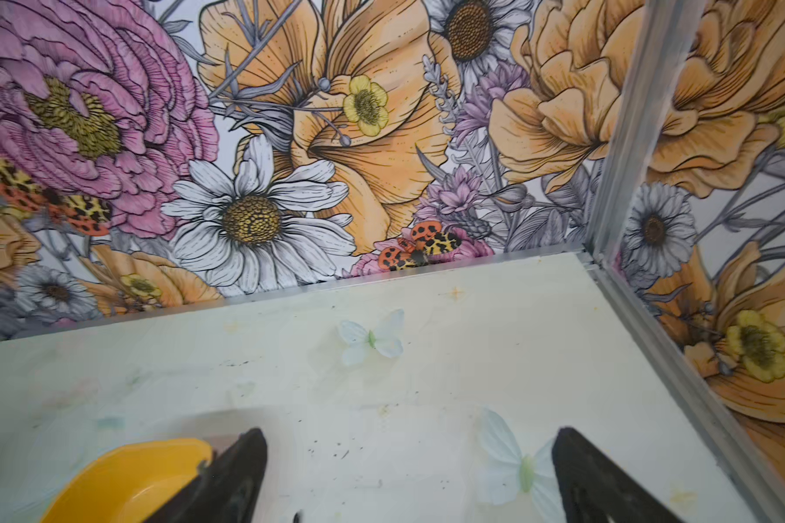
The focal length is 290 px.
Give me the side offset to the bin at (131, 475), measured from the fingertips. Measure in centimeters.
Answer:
30.4 to the left
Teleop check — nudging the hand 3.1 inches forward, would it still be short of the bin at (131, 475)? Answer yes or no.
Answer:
Yes
